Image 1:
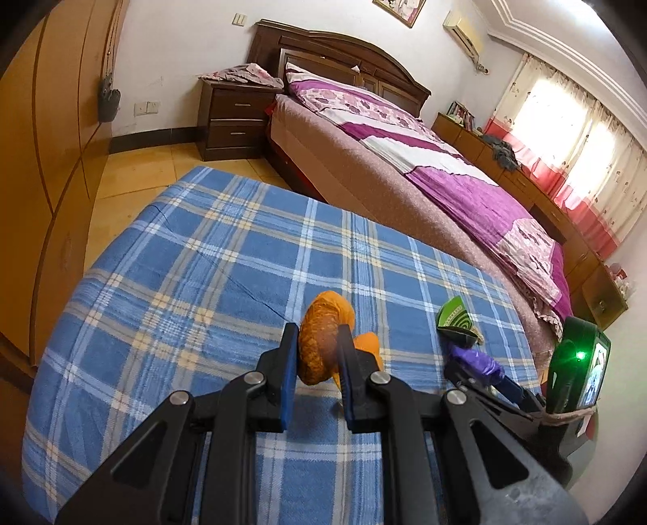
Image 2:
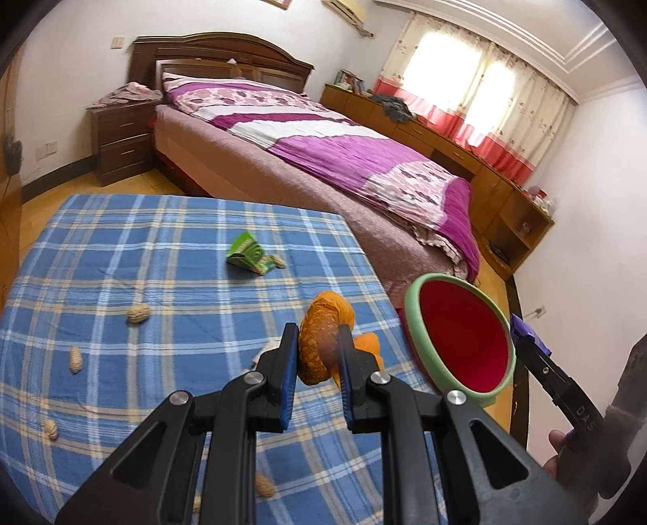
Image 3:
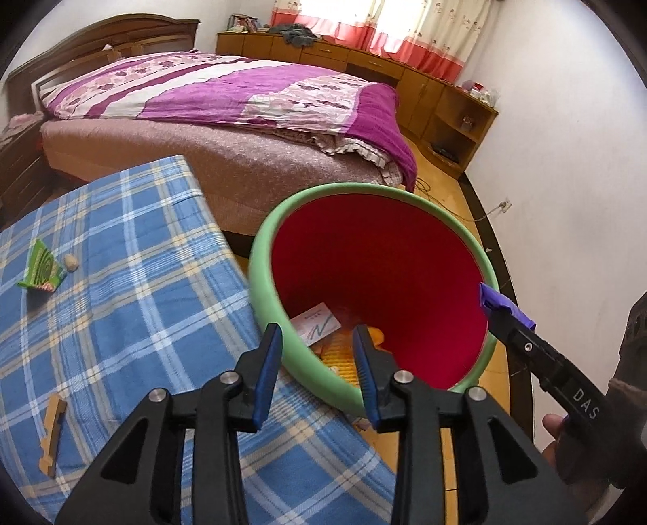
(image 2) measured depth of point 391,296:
31.3 inches
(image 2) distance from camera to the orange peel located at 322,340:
4.4 inches
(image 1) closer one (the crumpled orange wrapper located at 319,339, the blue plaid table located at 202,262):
the crumpled orange wrapper
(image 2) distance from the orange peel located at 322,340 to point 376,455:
7.1 inches
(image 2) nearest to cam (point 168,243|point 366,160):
point 168,243
